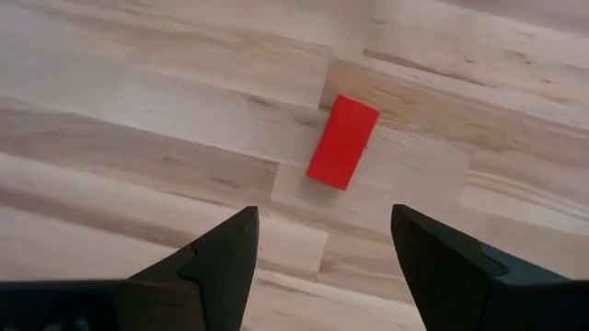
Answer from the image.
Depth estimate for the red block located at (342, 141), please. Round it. Approximately 21 cm.
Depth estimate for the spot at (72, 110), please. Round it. Approximately 22 cm.
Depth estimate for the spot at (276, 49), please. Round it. Approximately 21 cm.
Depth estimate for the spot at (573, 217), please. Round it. Approximately 23 cm.
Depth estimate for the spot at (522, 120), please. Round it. Approximately 22 cm.
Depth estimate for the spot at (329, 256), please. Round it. Approximately 24 cm.
